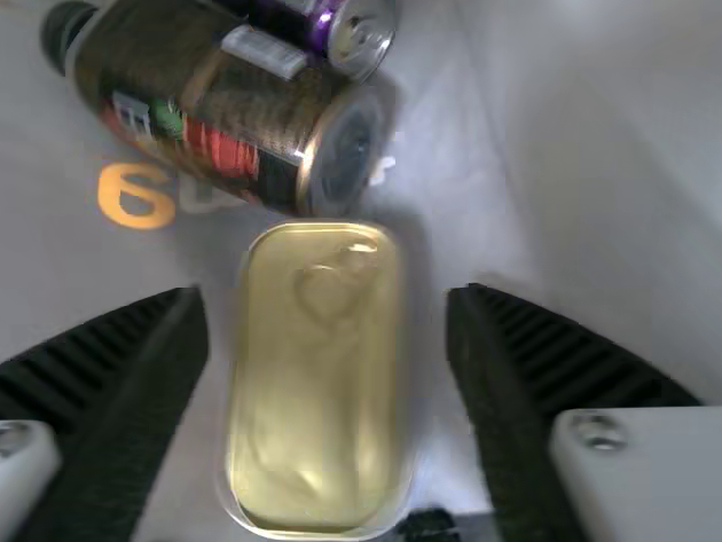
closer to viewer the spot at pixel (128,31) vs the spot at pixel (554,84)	spot at pixel (128,31)
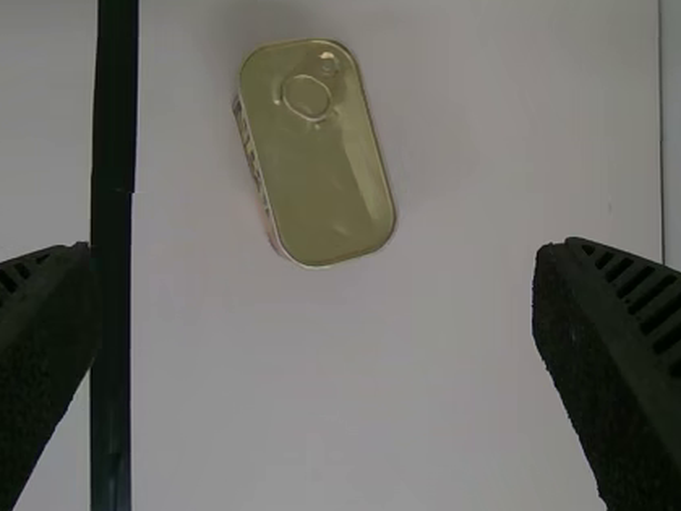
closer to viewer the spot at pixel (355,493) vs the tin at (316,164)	tin at (316,164)
